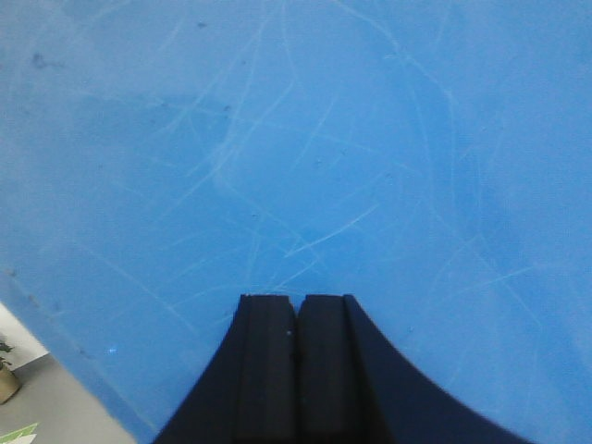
[request] Need to know the nearer one: pixel <471, 50> or pixel <293, 328>.
[reply] Pixel <293, 328>
[request] What's the spatial distance between pixel <371, 248> and pixel <469, 366>? No need to be exact.
[reply] Roughly 6 centimetres
[request] What is the distance between the camera and pixel <130, 252>? No need to be exact.
[reply] Roughly 14 centimetres
[request] How far is pixel <469, 366> from where the picture was taken? No need to be exact.
[reply] Roughly 18 centimetres
